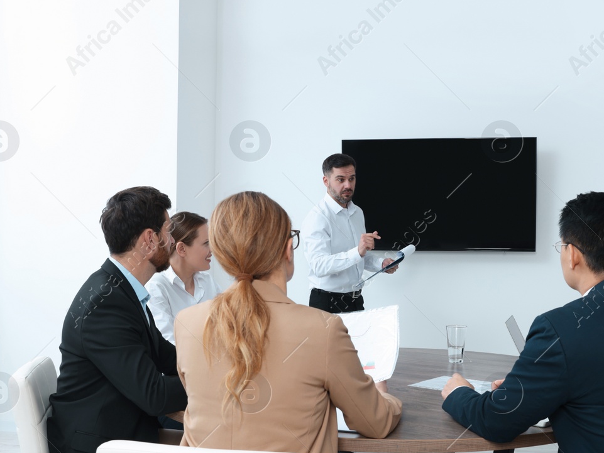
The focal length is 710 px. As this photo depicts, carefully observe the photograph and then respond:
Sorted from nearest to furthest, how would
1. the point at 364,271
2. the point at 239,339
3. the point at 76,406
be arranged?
1. the point at 239,339
2. the point at 76,406
3. the point at 364,271

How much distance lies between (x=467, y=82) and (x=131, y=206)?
119 inches

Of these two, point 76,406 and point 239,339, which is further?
point 76,406

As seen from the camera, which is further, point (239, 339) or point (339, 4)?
point (339, 4)

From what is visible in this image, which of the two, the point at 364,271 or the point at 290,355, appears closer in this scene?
the point at 290,355

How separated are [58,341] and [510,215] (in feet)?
9.91

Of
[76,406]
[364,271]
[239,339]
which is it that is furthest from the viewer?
[364,271]

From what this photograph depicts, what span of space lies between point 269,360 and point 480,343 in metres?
3.30

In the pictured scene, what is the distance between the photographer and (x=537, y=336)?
161cm

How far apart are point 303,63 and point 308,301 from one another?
5.34 feet

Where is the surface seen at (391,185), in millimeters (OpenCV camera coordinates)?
(580, -264, 4612)

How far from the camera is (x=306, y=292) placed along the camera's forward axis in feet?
16.4

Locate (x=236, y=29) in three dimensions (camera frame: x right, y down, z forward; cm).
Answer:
(-45, -137, 514)

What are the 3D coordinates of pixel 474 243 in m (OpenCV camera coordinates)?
(1.10, 0.11, 4.48)

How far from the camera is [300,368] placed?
59.2 inches

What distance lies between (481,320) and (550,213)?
826mm

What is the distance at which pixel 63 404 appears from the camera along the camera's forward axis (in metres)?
2.02

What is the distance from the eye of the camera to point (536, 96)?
14.7ft

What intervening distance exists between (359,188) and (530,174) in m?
1.09

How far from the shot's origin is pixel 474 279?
4.58 meters

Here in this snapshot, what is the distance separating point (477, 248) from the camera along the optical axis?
4473mm

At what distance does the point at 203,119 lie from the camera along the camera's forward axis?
196 inches

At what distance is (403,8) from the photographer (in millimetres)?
4748
